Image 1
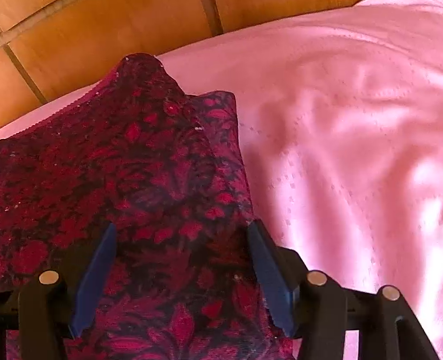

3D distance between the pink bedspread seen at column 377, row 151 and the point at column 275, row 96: 12 cm
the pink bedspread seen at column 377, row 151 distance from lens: 20 cm
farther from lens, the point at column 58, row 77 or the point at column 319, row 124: The point at column 58, row 77
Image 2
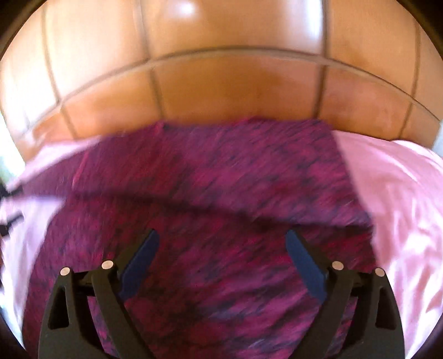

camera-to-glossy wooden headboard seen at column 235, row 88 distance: 33 cm
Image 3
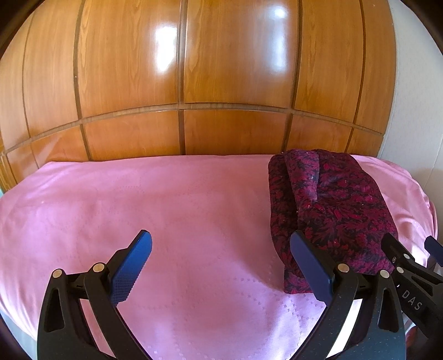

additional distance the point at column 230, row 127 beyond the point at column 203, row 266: 30 cm
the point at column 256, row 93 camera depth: 46 cm
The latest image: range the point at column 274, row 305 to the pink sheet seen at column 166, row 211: 24 cm
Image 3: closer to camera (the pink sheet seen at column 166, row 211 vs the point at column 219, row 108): The pink sheet seen at column 166, row 211
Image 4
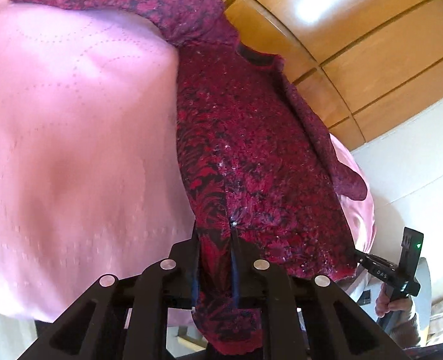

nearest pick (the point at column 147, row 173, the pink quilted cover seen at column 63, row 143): The pink quilted cover seen at column 63, row 143
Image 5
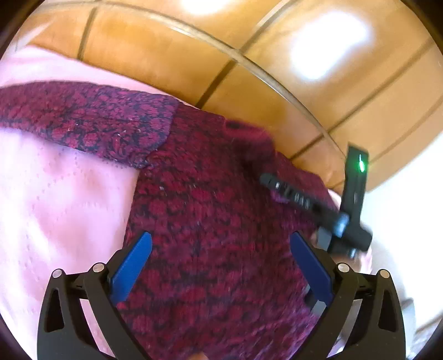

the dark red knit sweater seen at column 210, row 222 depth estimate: 20 cm
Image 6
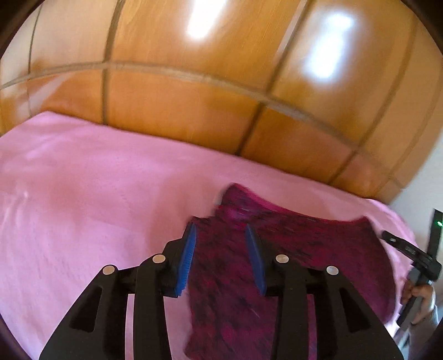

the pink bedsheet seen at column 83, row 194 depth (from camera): 18 cm
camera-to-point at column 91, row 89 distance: 26 cm
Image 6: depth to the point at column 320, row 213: 37 cm
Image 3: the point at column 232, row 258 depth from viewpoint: 23 cm
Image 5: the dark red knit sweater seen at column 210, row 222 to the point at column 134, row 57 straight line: 44 cm
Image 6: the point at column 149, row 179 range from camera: 25 cm
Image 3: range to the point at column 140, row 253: 9 cm
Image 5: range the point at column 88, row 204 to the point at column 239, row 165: 23 cm
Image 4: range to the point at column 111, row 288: 6 cm
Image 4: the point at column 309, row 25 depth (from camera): 45 cm
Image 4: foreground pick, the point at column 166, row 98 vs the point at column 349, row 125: The point at column 166, row 98
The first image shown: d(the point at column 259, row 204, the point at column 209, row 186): 6 cm
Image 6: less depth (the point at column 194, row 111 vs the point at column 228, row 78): The point at column 228, row 78
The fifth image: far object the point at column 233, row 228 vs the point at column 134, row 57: The point at column 134, row 57
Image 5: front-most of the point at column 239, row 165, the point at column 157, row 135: The point at column 157, row 135
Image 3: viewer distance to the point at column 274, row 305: 17 cm
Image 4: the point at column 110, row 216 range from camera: 13 cm
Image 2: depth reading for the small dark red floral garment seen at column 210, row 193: 15 cm
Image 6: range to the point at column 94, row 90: 27 cm
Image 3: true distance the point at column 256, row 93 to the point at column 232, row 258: 45 cm
